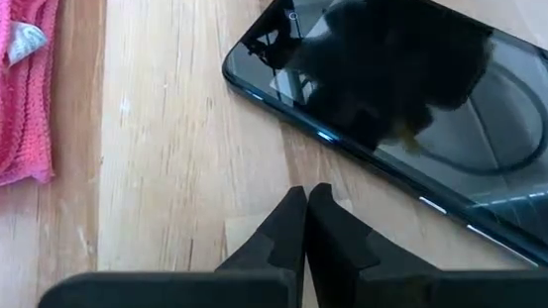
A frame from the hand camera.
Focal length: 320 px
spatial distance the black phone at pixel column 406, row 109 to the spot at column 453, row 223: 1.8 in
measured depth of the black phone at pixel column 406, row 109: 4.9 in
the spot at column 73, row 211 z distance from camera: 4.7 in
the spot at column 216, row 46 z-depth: 5.6 in
